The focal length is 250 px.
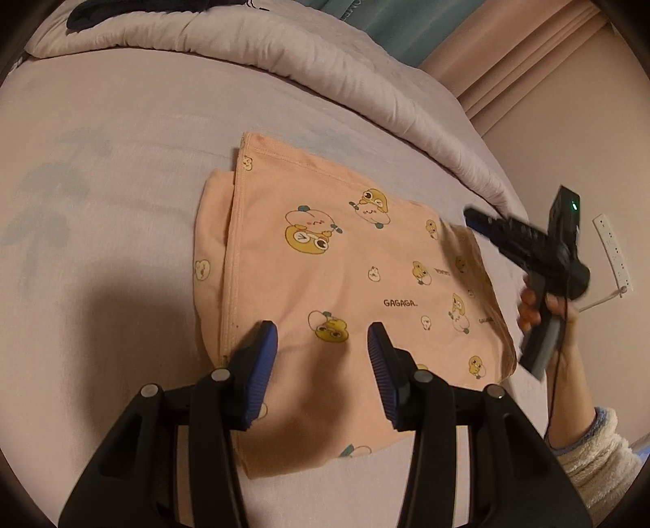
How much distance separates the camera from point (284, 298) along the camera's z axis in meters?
0.142

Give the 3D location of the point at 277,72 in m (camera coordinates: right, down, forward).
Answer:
(-0.067, -0.282, 0.281)

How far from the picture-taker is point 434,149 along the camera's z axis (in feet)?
1.325

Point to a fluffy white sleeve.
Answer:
[597,451]

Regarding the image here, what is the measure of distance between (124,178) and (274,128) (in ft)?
0.510

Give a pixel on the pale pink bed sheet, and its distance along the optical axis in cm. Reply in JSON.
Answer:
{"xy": [122, 183], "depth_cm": 12.0}

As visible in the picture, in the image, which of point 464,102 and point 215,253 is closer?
point 215,253

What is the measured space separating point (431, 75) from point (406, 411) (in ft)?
4.476

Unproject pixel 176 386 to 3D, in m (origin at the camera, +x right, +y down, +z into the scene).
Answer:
(-0.073, 0.060, 0.098)

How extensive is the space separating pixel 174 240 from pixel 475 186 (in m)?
0.615

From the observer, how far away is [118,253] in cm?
10.6

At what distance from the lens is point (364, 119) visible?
13.95 inches

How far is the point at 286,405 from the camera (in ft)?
0.372

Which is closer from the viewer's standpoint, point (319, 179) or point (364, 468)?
point (364, 468)

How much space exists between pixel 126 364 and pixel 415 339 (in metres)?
0.193

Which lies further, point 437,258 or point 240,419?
point 437,258

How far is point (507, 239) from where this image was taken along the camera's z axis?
0.774 ft

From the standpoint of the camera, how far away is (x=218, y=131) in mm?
184

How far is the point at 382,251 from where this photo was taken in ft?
0.690

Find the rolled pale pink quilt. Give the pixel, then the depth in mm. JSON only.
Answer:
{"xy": [284, 53], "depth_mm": 250}
